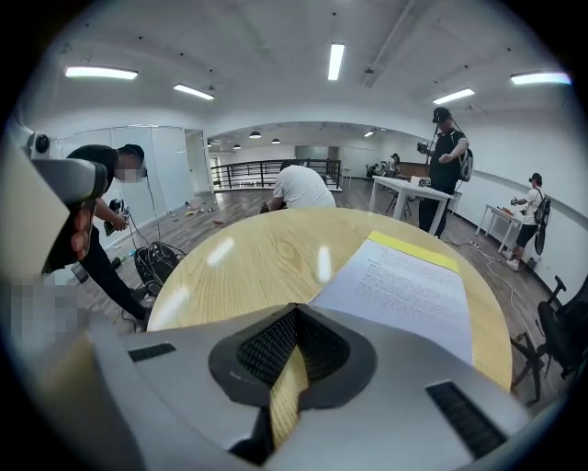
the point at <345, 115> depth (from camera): 310.9 centimeters
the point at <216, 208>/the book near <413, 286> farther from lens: the point at <216, 208>
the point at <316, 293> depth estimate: 18.2 centimeters
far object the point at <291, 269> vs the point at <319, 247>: the point at <319, 247>
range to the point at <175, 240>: 166.5 centimeters
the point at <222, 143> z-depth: 442.0 centimeters
